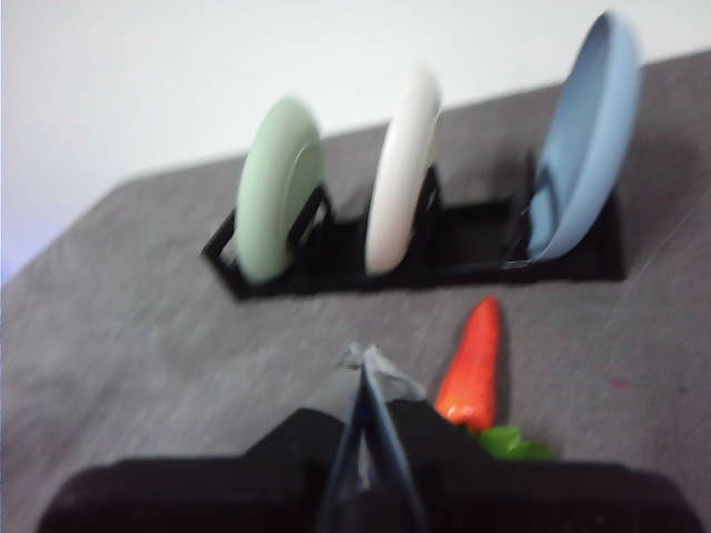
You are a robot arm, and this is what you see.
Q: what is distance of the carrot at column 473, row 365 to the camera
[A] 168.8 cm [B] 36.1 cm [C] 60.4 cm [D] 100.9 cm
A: [B]
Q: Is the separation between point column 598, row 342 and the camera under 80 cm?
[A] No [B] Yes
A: [B]
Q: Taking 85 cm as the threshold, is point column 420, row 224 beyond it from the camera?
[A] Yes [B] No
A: [B]
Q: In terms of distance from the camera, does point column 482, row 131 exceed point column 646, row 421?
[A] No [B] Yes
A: [B]
